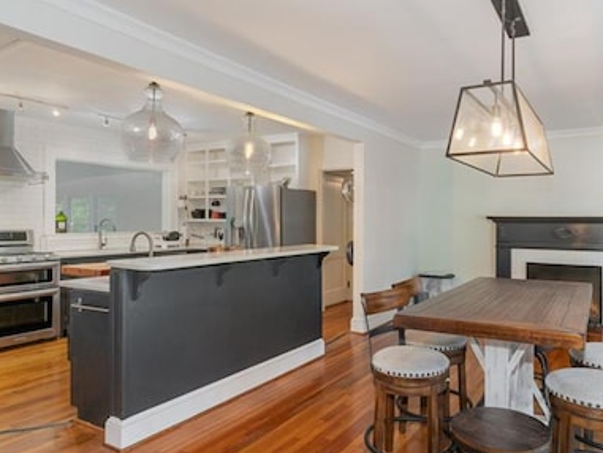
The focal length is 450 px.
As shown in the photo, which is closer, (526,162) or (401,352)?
(401,352)

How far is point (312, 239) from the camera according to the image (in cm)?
632

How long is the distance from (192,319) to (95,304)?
0.57 meters

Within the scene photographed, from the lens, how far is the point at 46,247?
5.86 meters

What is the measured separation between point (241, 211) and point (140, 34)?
335 centimetres

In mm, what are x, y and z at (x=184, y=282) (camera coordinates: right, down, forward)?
(-730, 365, 3102)

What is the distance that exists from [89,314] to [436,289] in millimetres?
4277

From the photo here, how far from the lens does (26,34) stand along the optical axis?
2.42 meters

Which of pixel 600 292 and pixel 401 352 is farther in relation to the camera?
pixel 600 292

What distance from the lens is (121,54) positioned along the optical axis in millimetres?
2757

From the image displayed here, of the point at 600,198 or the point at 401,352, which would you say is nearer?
the point at 401,352

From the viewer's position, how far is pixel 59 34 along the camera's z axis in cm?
250

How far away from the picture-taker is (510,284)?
10.2ft

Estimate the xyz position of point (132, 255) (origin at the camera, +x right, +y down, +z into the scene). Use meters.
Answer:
(-1.95, 0.35, 5.78)

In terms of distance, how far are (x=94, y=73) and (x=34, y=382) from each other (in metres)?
2.47

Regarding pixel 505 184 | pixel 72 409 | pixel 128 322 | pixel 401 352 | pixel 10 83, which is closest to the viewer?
pixel 401 352

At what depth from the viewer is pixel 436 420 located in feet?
6.93

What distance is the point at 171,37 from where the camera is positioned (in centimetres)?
293

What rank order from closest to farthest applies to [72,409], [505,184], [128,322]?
[128,322]
[72,409]
[505,184]

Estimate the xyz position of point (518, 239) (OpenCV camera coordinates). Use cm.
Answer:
(278, 17, 535)

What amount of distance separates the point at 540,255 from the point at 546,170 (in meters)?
2.76

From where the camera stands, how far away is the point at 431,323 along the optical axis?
1.98 meters

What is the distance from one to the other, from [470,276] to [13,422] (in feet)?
16.5
